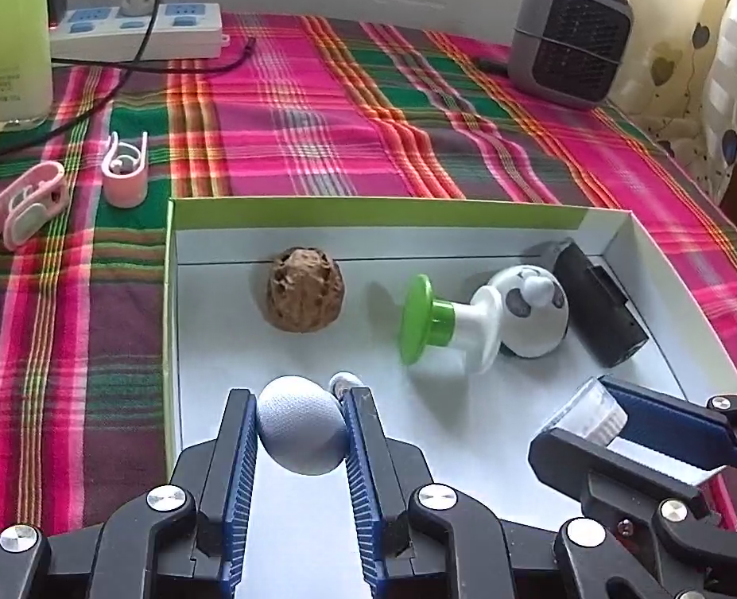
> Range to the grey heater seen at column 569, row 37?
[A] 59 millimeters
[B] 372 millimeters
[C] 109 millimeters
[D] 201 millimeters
B
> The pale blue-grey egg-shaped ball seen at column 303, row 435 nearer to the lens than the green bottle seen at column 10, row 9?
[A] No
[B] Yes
B
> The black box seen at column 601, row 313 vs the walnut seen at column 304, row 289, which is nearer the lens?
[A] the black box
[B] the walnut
B
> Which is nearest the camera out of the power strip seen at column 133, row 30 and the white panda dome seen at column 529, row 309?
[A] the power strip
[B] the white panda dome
B
